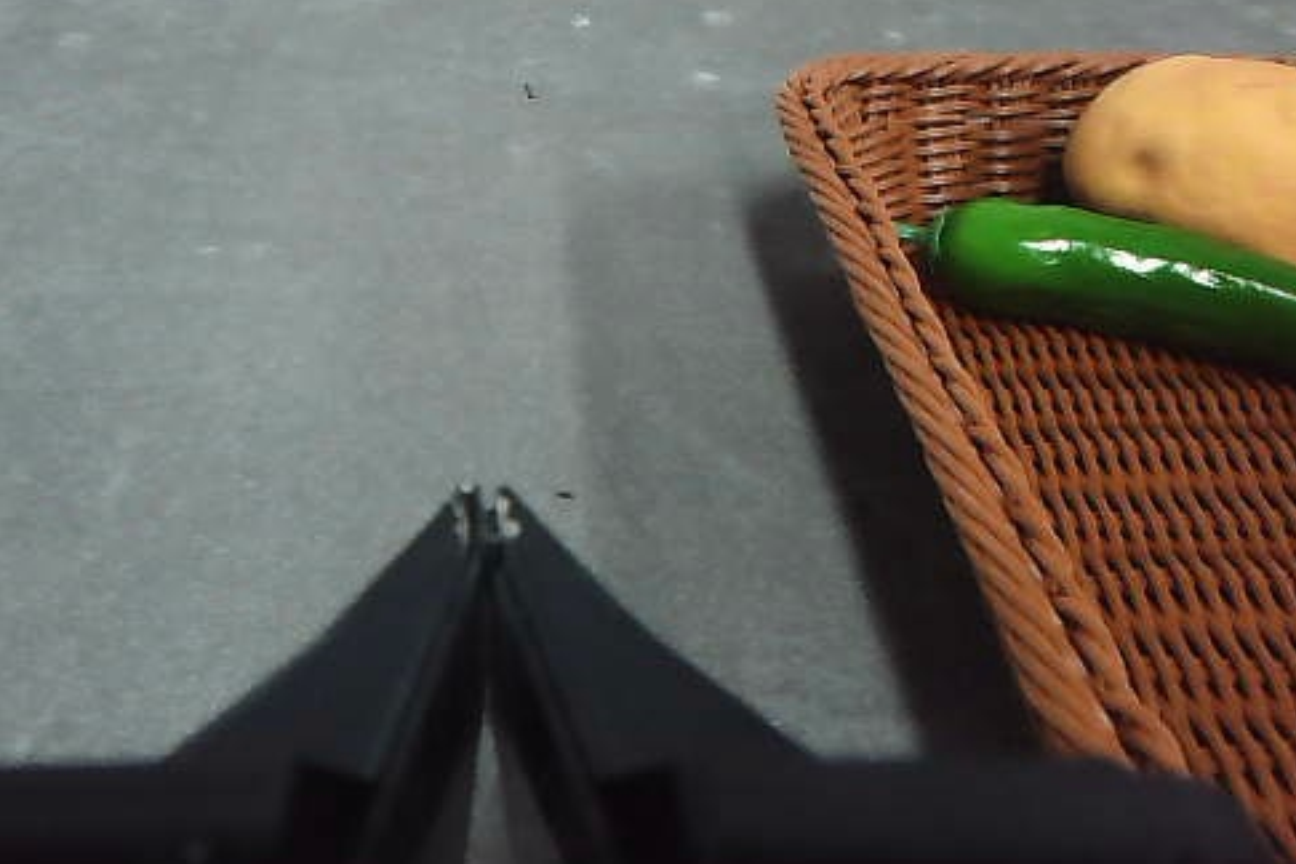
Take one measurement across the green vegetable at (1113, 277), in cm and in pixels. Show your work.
Actual span ≈ 3.1 cm
Edge pixels: (1102, 329), (1126, 219)
Apparent span = sqrt((1126 - 1102)^2 + (329 - 219)^2) = 113 px
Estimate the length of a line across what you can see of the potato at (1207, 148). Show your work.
Actual span ≈ 5.0 cm
Edge pixels: (1186, 226), (1233, 59)
Apparent span = sqrt((1233 - 1186)^2 + (226 - 59)^2) = 173 px
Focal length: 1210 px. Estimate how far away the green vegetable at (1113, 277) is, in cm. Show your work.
Distance from the camera = focal length * actual span / apparent span = 1210 * 3.1 / 113 = 33.2 cm
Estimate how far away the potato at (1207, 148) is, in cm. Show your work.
Distance from the camera = focal length * actual span / apparent span = 1210 * 5.0 / 173 = 35.0 cm
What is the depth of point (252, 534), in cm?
29.9
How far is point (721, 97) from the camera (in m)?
0.51
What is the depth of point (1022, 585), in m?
0.21
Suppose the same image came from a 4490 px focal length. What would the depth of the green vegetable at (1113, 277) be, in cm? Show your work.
Distance from the camera = focal length * actual span / apparent span = 4490 * 3.1 / 113 = 123.2 cm
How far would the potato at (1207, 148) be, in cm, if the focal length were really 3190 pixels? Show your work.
Distance from the camera = focal length * actual span / apparent span = 3190 * 5.0 / 173 = 92.2 cm
